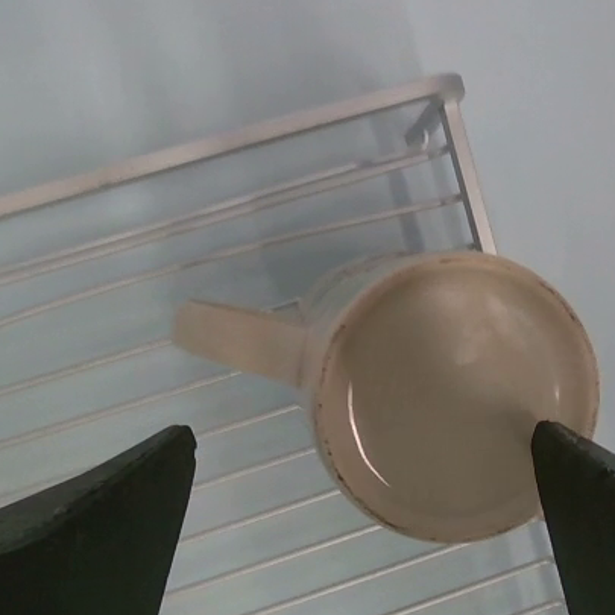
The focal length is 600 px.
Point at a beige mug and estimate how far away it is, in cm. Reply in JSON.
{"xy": [430, 360], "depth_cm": 14.7}
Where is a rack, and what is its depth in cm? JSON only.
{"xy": [28, 362], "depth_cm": 30.8}
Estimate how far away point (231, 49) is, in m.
0.31
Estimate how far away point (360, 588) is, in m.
0.34
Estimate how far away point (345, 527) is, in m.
0.34
